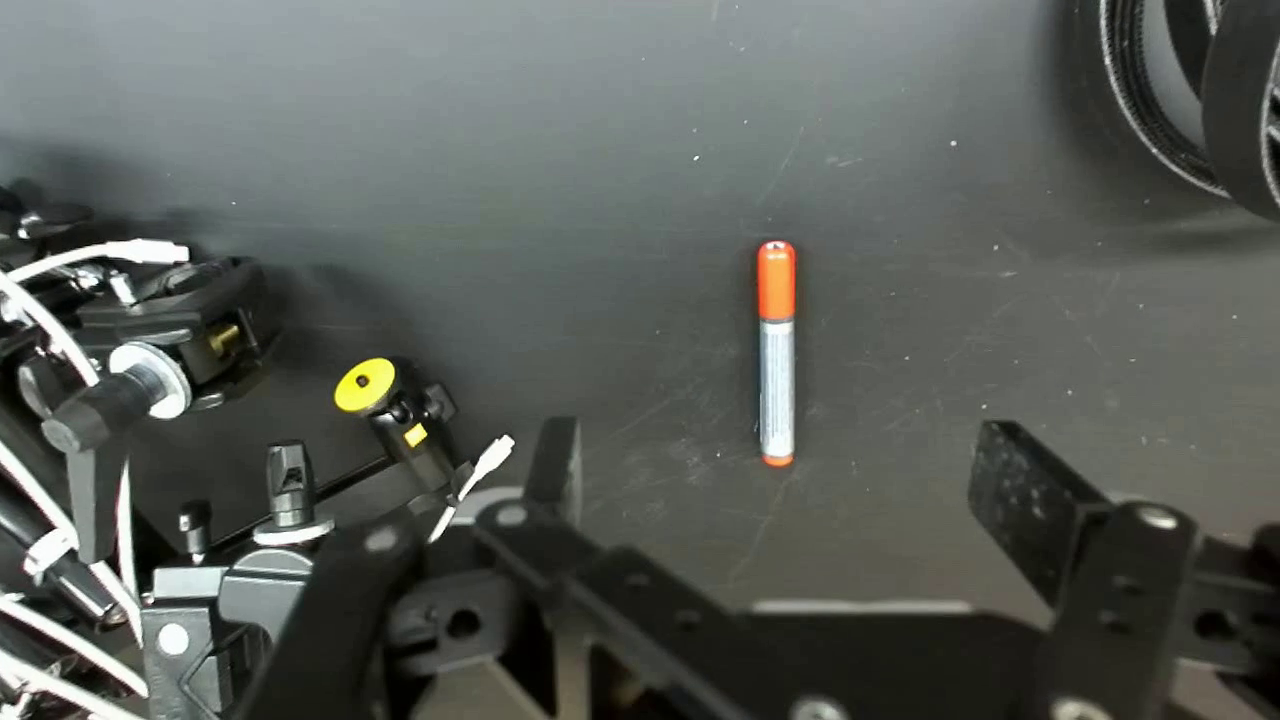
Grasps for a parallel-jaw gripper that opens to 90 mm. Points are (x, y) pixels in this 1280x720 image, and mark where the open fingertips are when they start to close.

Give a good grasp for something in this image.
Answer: [[739, 357], [810, 353]]

